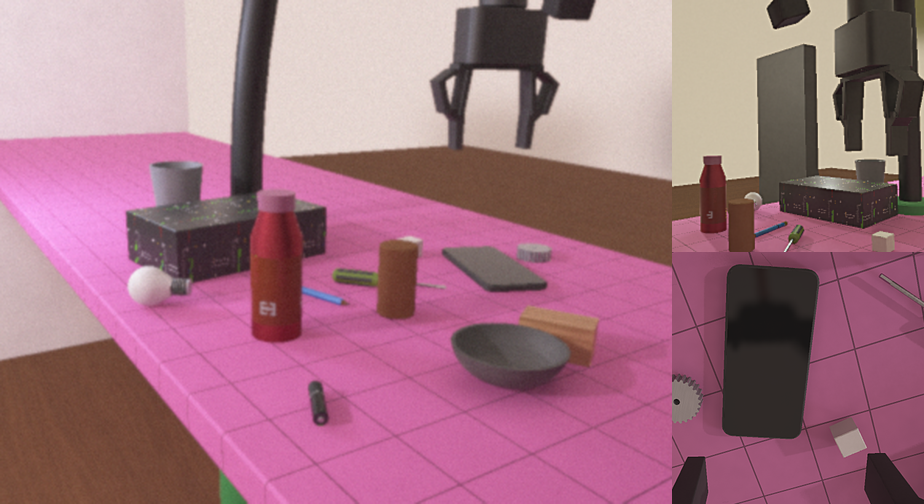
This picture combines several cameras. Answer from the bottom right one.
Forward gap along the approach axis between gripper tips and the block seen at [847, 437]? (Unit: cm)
about 11.3 cm
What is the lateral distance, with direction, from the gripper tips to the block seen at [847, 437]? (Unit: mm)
61 mm to the right
